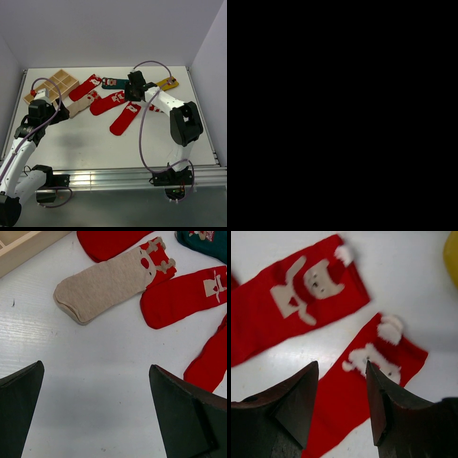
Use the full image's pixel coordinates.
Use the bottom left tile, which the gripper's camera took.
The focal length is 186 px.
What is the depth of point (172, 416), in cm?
10.0
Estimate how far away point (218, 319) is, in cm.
41.8
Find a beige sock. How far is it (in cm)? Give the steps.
Pixel: (104, 285)
Opposite edges: (104, 261), (125, 300)
Span in the image = sqrt((125 - 104)**2 + (300 - 261)**2) = 44 px
True span ~ 7.8 cm
Distance = focal length * true span / span in the image = 186 * 7.8 / 44 = 33.0 cm
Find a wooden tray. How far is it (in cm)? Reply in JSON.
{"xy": [9, 260], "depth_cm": 26.0}
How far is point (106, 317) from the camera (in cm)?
33.2
